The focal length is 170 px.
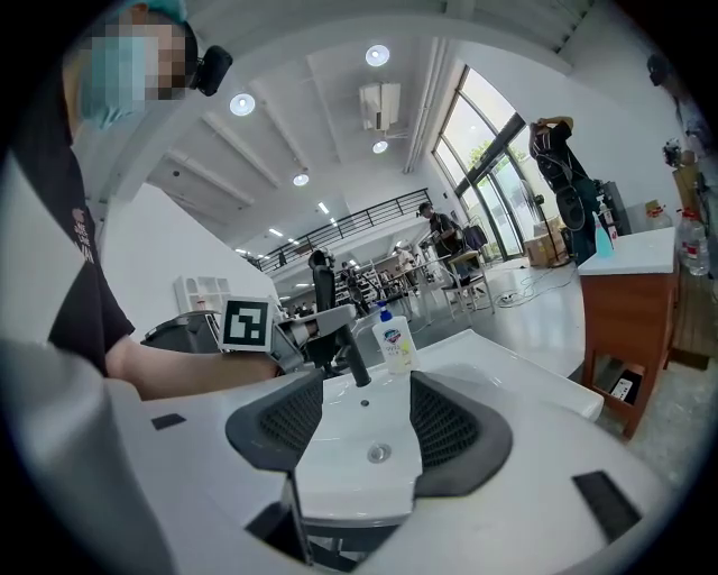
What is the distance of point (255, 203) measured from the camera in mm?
6119

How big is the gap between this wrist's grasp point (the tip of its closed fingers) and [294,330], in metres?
0.131

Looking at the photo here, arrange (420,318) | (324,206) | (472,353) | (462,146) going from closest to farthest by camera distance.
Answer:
(472,353) < (420,318) < (462,146) < (324,206)

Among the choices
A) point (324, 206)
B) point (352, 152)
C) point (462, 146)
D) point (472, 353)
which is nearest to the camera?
point (472, 353)

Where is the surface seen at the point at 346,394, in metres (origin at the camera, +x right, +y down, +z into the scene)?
(-0.044, 0.284, 0.411)

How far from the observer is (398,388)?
1.208 feet

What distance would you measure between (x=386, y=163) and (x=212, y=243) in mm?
6944

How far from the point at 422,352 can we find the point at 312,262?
1081 mm

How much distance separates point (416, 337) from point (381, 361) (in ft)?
1.708

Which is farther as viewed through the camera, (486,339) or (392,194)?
(392,194)

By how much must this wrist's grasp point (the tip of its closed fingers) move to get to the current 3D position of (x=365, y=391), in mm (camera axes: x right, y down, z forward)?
(14, 212, 294)

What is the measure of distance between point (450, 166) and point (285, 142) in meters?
5.627

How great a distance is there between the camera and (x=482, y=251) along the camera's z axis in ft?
15.575

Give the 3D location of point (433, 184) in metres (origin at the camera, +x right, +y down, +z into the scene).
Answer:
(2.684, -3.957, 5.526)

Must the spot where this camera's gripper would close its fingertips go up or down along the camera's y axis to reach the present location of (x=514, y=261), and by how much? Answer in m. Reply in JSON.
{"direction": "up", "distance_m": 0.752}

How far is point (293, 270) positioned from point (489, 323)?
657.3 centimetres

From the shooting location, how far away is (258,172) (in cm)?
501.3

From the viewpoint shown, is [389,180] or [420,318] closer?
[420,318]

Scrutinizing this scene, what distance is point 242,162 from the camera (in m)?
4.311

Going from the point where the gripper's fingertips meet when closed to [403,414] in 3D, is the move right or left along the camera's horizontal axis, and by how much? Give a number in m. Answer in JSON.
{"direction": "right", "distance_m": 0.102}

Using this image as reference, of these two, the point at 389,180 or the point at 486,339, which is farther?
the point at 389,180

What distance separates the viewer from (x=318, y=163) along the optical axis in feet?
18.827

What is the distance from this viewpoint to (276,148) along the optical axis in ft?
14.644

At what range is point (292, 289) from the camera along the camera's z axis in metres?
7.182

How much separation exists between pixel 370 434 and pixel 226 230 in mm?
9135

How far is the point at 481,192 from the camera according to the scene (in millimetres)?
3833

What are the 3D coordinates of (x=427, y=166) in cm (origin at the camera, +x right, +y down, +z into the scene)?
(246.5, -462.4, 532.6)
